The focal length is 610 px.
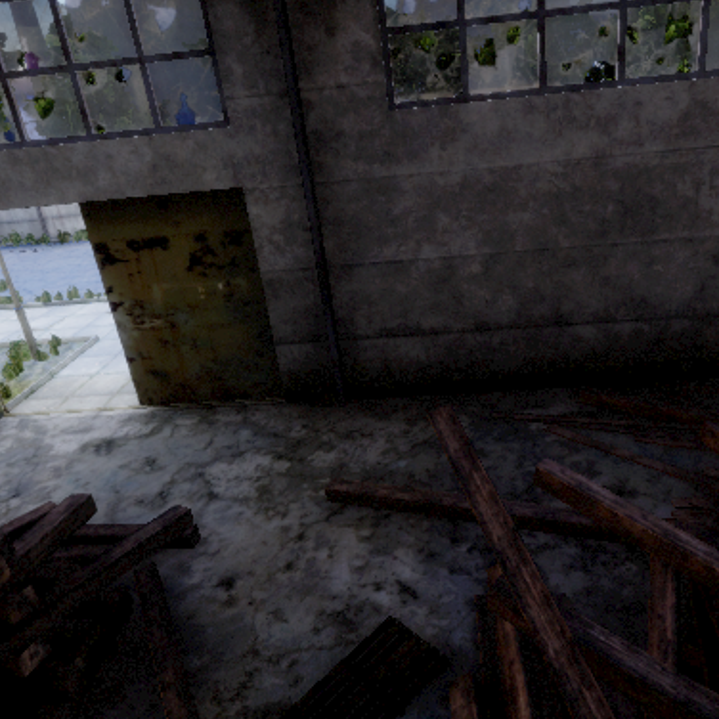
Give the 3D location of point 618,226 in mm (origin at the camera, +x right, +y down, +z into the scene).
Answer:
(4022, -2064, 9073)

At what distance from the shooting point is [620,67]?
8169mm

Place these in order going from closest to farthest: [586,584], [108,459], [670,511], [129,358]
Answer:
[586,584]
[670,511]
[108,459]
[129,358]

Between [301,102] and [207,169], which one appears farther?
[207,169]

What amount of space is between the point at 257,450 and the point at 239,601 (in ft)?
10.2

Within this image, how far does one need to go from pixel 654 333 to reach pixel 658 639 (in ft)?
20.0

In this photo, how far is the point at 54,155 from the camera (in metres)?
9.82

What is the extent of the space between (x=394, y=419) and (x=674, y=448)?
14.0 feet

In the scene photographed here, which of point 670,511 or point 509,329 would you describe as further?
point 509,329

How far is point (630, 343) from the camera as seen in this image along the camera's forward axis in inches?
389

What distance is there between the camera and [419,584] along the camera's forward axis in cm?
700

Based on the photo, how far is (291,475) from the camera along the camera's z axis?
9.26 meters

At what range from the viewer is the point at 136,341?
447 inches

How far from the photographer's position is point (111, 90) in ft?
89.8

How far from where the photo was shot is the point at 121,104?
29.0m

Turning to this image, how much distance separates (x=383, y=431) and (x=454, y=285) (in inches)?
103

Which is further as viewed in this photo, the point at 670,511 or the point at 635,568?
the point at 670,511

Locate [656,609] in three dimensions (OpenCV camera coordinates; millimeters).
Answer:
(2521, 2096, 5096)

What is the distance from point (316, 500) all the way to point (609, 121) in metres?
6.82

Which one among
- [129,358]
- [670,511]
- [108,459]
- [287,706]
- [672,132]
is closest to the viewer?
[287,706]

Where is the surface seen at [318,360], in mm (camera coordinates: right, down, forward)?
(-681, -7, 10794)

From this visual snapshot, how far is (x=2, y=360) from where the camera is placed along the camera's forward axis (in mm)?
15480

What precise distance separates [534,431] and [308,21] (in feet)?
22.5
